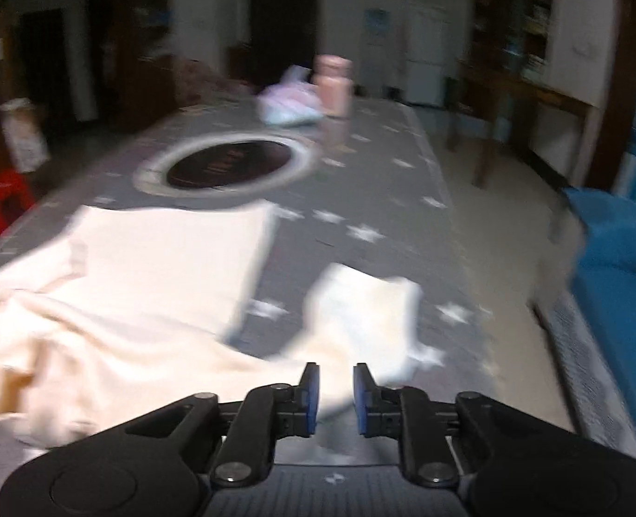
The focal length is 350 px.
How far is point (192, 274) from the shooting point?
306 mm

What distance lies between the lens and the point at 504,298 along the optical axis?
1234 mm

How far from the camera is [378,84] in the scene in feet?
14.09

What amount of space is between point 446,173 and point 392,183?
1991mm

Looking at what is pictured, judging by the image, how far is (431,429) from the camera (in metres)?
0.07

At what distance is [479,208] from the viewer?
184.7cm

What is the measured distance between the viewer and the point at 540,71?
1.90 meters

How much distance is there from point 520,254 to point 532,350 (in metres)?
0.63

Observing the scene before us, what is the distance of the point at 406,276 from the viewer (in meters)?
0.31

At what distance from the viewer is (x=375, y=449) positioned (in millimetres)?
183

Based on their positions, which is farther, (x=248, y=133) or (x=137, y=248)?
(x=248, y=133)

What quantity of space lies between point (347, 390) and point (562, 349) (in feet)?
3.25

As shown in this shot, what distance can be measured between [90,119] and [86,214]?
4.71 m

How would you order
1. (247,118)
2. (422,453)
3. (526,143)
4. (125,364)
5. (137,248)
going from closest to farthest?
(422,453)
(125,364)
(137,248)
(247,118)
(526,143)

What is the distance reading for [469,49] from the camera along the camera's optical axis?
12.052 ft

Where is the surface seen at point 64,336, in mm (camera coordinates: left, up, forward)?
(229, -63, 242)

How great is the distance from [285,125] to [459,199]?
1.50 m

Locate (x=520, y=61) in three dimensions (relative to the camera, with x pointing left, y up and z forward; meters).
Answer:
(-1.912, 1.971, 2.521)

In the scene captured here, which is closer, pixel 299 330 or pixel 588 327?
pixel 299 330

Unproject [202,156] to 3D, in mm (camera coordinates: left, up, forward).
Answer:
(214, 191, 593)

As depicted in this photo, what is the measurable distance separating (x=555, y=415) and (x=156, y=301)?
1093 millimetres

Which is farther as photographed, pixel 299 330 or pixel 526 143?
pixel 526 143

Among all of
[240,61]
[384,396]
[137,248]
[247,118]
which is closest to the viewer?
[384,396]
